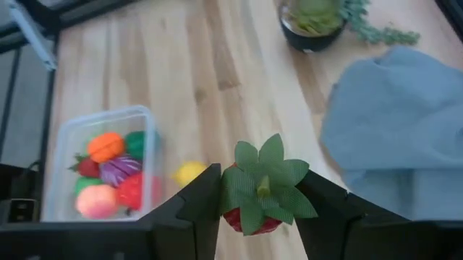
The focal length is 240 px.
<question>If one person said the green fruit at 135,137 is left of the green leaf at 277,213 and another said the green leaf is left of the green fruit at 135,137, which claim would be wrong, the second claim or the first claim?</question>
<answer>The second claim.</answer>
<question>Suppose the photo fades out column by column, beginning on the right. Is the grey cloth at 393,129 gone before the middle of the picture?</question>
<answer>Yes.</answer>
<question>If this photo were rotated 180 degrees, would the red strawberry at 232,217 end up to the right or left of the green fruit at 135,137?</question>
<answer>Left.</answer>
